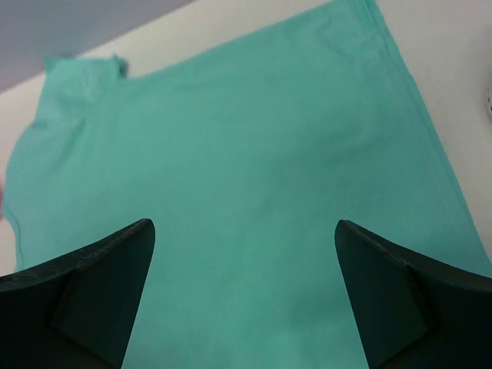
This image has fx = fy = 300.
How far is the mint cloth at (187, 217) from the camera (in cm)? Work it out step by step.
Real size ≈ 57.4 cm
Opposite edges: (19, 252), (449, 164)
Apparent size = √((449 − 19)² + (252 − 164)²) = 439 px
Depth = focal length × real size ÷ apparent size = 300 × 57.4 ÷ 439 = 39.2 cm
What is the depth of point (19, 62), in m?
0.495
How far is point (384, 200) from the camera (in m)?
0.325
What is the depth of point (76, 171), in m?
0.447
